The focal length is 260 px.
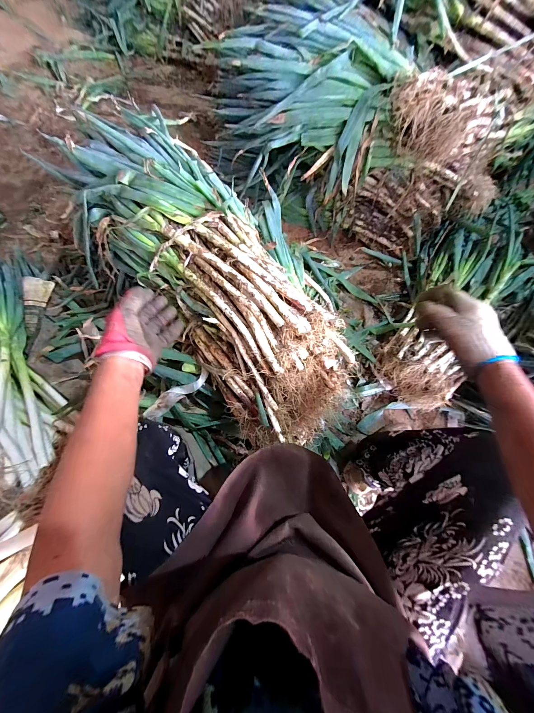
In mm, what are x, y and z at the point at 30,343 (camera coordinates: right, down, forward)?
(-682, -37, 756)

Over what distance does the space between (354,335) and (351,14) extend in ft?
3.405

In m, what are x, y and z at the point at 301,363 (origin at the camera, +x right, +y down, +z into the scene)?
(0.069, 0.014, 0.521)

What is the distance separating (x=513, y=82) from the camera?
2.840ft

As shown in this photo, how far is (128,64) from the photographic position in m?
1.523

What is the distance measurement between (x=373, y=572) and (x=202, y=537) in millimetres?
261

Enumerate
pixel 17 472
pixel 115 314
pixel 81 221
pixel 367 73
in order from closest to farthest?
pixel 115 314 → pixel 17 472 → pixel 81 221 → pixel 367 73

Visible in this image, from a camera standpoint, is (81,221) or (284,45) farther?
(284,45)

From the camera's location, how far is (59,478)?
11.17 inches

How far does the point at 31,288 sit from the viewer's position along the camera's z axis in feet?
2.544

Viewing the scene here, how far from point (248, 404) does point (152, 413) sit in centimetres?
23.8

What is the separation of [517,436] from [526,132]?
1.253 meters

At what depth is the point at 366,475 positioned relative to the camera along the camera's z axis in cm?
69.4

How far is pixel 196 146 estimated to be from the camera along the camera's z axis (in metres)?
1.314

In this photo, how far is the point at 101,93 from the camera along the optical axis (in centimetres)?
138.8

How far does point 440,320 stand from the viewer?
357 mm

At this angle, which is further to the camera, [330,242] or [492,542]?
[330,242]

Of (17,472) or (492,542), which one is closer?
(492,542)

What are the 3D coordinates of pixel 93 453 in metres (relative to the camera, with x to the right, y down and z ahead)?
(-0.198, 0.110, 0.298)

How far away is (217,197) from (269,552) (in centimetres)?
67.1

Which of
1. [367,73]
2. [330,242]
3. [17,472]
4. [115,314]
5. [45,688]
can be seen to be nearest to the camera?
[45,688]

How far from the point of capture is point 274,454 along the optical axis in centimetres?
51.6

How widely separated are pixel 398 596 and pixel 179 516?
328 mm
